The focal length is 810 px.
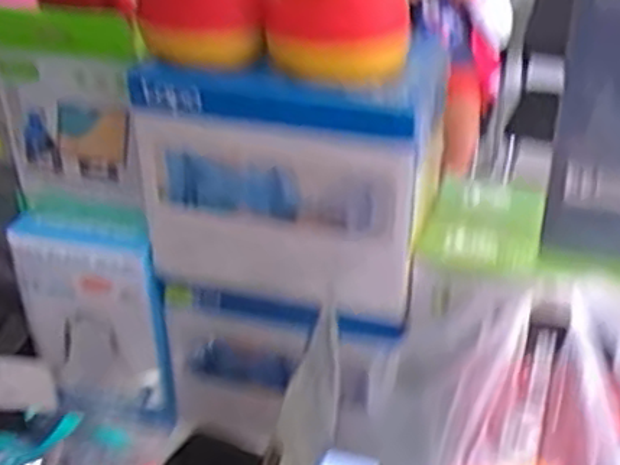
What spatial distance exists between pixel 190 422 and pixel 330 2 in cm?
35.6

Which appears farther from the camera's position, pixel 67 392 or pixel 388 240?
pixel 67 392

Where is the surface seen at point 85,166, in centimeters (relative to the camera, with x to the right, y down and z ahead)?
(-15.5, -4.5, 56.2)

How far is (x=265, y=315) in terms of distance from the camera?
0.569 m

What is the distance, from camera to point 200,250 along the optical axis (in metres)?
0.560

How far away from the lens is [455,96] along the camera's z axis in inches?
102.30

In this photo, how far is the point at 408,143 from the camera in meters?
0.472

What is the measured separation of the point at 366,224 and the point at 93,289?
0.702 feet

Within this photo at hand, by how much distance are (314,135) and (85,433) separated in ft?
1.061

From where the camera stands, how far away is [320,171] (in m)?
0.493

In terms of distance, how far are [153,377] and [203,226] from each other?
0.147 meters

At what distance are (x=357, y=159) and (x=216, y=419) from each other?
0.269 m

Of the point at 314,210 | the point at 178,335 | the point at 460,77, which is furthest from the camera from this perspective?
the point at 460,77

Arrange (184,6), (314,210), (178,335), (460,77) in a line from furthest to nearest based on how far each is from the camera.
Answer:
(460,77), (178,335), (314,210), (184,6)

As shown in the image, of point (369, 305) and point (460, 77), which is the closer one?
point (369, 305)

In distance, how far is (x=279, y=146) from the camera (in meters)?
0.493

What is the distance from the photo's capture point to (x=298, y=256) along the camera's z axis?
0.534 metres

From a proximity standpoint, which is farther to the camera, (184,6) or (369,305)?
(369,305)

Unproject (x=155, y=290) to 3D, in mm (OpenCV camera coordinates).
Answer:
(-112, 42, 587)

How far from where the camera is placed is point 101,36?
1.672 ft

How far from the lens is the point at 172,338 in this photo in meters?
0.609

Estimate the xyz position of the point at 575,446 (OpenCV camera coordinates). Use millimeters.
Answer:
(124, 100, 372)

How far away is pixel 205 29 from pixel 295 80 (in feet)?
0.193
